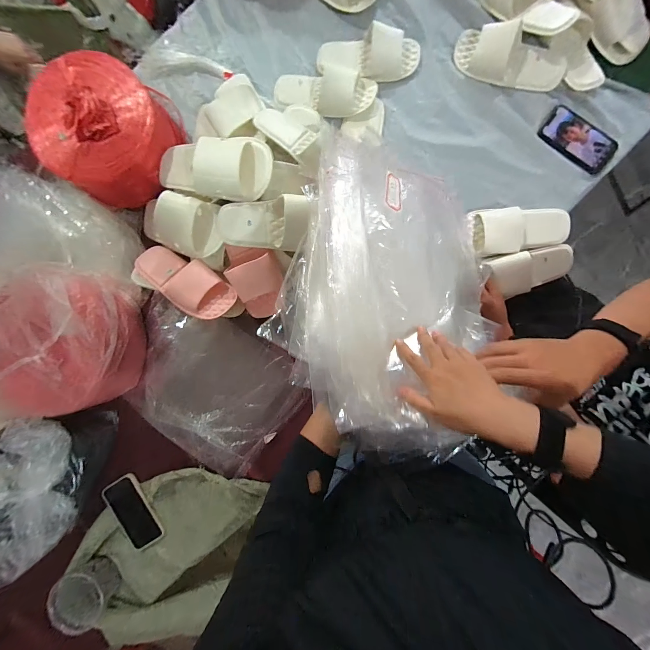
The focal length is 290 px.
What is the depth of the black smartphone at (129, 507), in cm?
66.5
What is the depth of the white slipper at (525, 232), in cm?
63.6
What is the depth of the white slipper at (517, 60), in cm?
61.9
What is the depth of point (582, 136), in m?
0.624
